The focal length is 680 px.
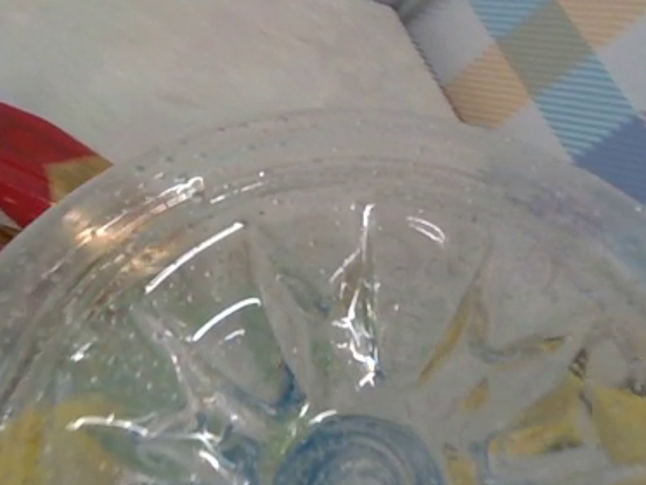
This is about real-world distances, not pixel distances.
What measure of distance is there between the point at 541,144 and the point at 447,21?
0.675 ft

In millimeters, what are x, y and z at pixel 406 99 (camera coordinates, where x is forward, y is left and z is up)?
(742, -92, 158)

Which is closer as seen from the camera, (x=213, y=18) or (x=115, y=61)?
(x=115, y=61)

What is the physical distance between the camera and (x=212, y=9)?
0.590 m

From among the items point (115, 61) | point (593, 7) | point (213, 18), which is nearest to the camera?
point (115, 61)

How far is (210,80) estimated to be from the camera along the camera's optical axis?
53.7cm

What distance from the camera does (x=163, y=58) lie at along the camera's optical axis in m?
0.514

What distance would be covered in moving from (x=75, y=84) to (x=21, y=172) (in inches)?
6.13

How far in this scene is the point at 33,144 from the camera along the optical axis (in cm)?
31.6

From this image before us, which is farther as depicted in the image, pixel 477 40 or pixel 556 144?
pixel 477 40

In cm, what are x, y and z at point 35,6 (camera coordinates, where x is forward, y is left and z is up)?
(45.4, 19.7, 16.1)

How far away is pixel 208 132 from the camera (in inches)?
19.66

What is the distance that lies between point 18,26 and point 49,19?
2.7cm

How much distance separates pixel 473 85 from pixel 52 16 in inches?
21.11

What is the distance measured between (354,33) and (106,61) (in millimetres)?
350

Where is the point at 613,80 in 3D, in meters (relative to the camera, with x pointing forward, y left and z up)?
(0.726, -0.320, 0.178)

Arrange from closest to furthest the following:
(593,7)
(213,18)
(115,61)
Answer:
(115,61), (213,18), (593,7)

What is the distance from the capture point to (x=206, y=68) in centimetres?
54.2

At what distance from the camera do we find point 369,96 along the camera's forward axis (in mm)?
693

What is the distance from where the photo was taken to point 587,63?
0.742 m

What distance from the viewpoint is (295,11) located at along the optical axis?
68.6 centimetres

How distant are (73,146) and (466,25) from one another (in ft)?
2.071
